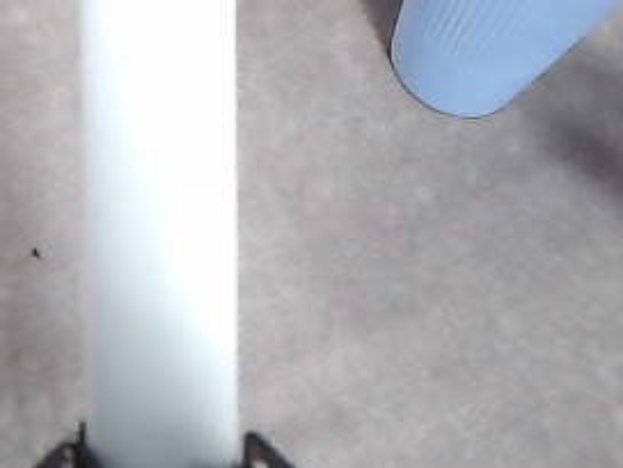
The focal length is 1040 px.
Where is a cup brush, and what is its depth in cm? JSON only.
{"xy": [154, 122], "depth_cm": 11.4}
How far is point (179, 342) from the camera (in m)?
0.115
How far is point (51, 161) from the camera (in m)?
0.395
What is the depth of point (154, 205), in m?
0.114
